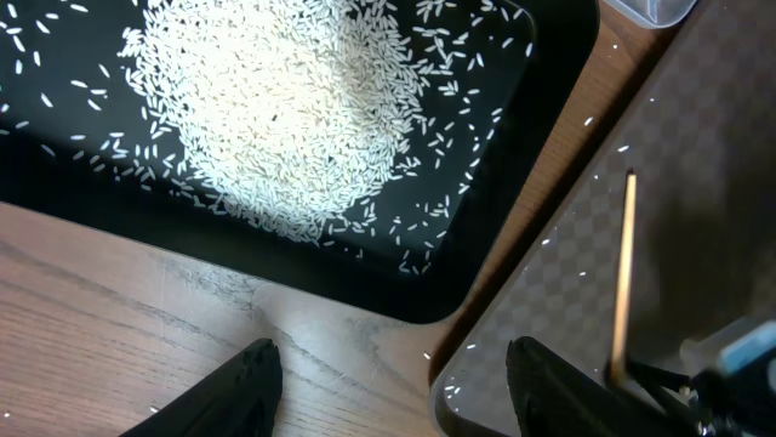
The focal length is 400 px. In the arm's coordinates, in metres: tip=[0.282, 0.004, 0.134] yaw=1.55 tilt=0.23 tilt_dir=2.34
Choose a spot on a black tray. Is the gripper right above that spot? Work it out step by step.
Black tray: pixel (52, 186)
Where the gripper would land: (350, 205)
Gap right in the image ≈ -0.149 m
Gap up in the image ≈ 0.016 m
Image right, in the arm's axes = (cos(yaw), sin(yaw)) = (cos(1.55), sin(1.55)) = (0.021, 1.000)
Image up, in the arm's axes = (-sin(yaw), cos(yaw)) = (-1.000, 0.021)
Move = gap right × image right + gap up × image up = -0.149 × (0.021, 1.000) + 0.016 × (-1.000, 0.021) = (-0.019, -0.149) m
New position = tip + move = (0.282, 0.004) + (-0.019, -0.149) = (0.263, -0.145) m
Length of the move = √((-0.019)² + (-0.149)²) = 0.150 m
Lined up (within 0.02 m)? 0.150 ≥ 0.02, so no
